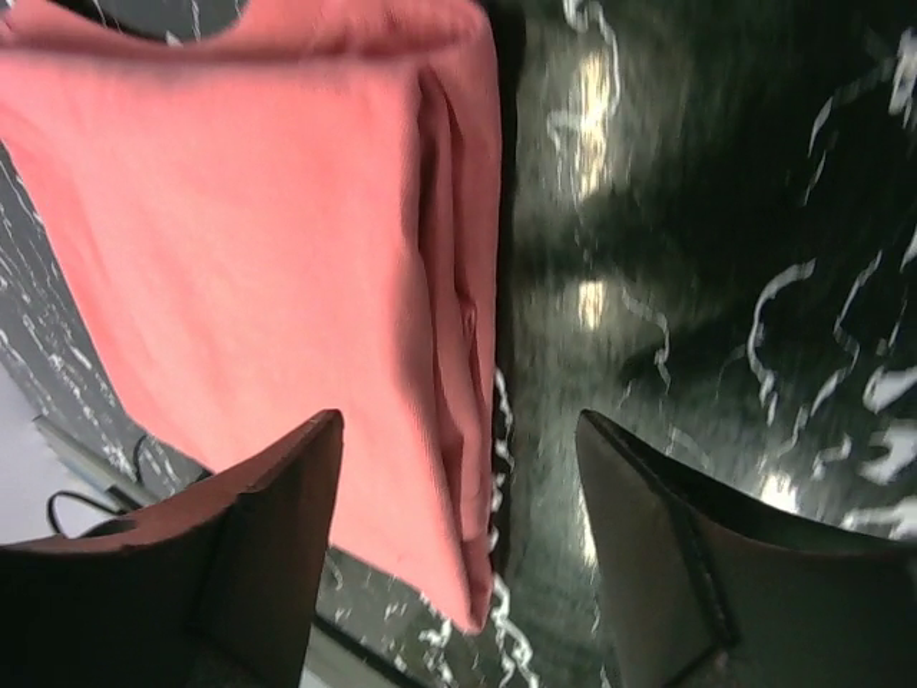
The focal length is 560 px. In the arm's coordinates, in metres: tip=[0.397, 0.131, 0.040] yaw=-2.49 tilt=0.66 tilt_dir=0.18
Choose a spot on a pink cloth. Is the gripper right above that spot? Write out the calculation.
Pink cloth: at (265, 197)
Going straight down, the gripper lands at: (516, 366)
Offset right in the picture ~ -0.073 m
Offset up in the picture ~ 0.047 m
Picture right, in the arm's axes = (cos(yaw), sin(yaw)) = (cos(-2.49), sin(-2.49)) = (-0.795, -0.606)
Picture up, in the arm's axes = (-sin(yaw), cos(yaw)) = (0.606, -0.795)
Move = offset right * picture right + offset up * picture up = -0.073 * (-0.795, -0.606) + 0.047 * (0.606, -0.795) = (0.087, 0.007) m
Target = tip + move = (0.397, 0.131) + (0.087, 0.007) = (0.484, 0.138) m
Length of the move = sqrt(0.087**2 + 0.007**2) = 0.087 m
Lined up (within 0.02 m)? 0.087 >= 0.02, so no
